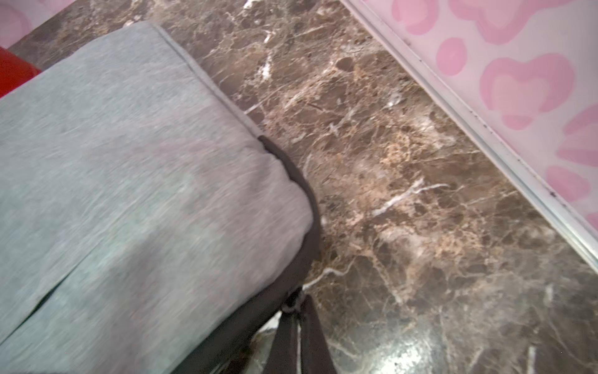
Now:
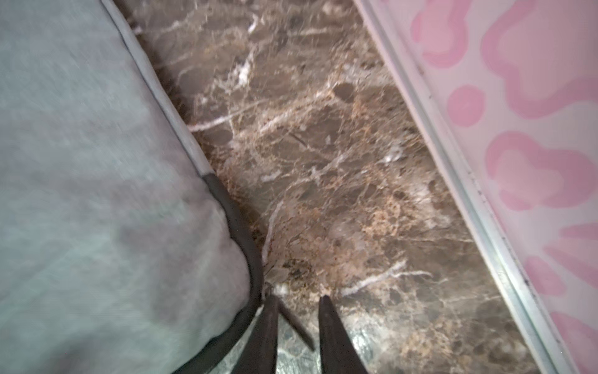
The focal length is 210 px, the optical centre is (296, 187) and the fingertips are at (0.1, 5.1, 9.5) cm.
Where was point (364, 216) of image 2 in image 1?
[380, 151]
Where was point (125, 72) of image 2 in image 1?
[193, 82]
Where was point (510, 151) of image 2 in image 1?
[498, 78]
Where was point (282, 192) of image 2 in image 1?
[309, 147]
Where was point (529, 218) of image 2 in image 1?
[534, 131]
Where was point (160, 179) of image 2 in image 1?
[226, 136]
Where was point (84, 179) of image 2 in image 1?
[170, 146]
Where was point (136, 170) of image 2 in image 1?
[207, 134]
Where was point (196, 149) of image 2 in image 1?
[249, 120]
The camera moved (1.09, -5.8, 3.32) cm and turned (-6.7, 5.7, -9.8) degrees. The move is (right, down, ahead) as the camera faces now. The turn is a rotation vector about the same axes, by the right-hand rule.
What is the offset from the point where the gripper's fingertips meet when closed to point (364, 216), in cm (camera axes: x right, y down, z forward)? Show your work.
Same point in image 1: (380, 151)
Lens distortion: small
Without the rotation = (380, 151) rotated by (6.7, -5.7, 9.8) degrees = (365, 140)
Parallax in y = 140 - 216 = -76 px
Pixels from centre = 140 - 187 = -47 px
Depth = (focal length × move down - pixels from centre × move ahead) / parallax = (210 × (-5.8) - (-47) × 3.32) / (-76) = (-1218 - (-156.04)) / (-76) = -1061.96 / (-76) = 14.0 cm
Right of the camera = (x - centre x) × depth / focal length = (364 - 296) × 14.0 / 210 = 4.5 cm
Down from the camera = (y - centre y) × depth / focal length = (216 - 187) × 14.0 / 210 = 1.9 cm
Offset = (right, down, depth) - fingertips = (4.5, 1.9, 14.0) - (0.1, 5.1, 9.5) = (4.4, -3.2, 4.5) cm
Between the fingers? no
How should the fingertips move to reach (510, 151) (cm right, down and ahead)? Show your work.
Same point in image 1: (498, 78)
Lens distortion: small, but non-square pixels can throw off triangulation
Estimated depth ≈ 16.4 cm
Right of the camera ≈ 16.7 cm
Down from the camera ≈ -2.6 cm
Offset = (right, down, depth) - fingertips = (16.7, -2.6, 16.4) - (0.1, 5.1, 9.5) = (16.6, -7.7, 6.9) cm
Between the fingers? no
